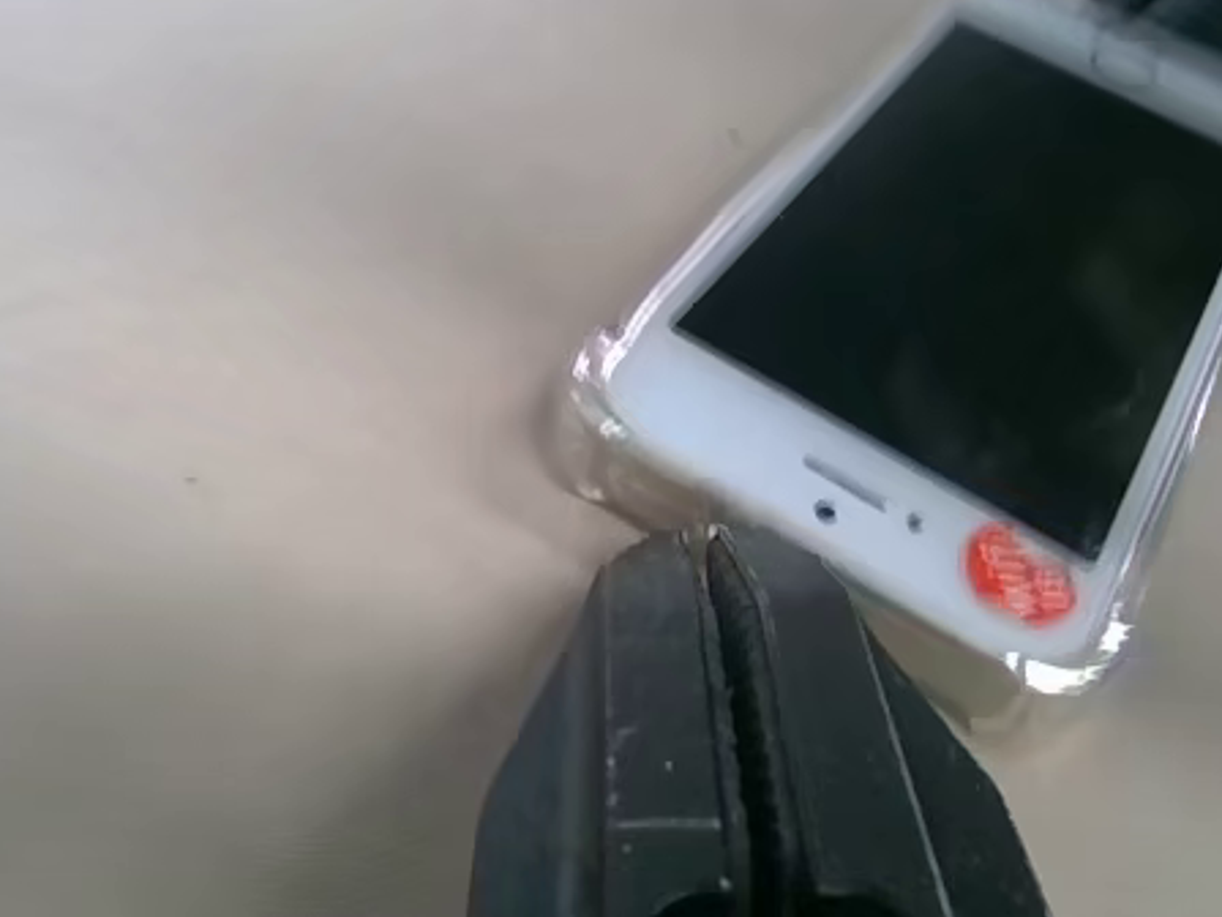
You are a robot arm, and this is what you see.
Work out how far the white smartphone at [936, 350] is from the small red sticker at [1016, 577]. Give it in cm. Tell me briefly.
~3.0 cm

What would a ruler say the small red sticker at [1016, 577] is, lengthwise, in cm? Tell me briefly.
Roughly 1.1 cm.

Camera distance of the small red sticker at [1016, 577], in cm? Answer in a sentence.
It's 10.5 cm away.

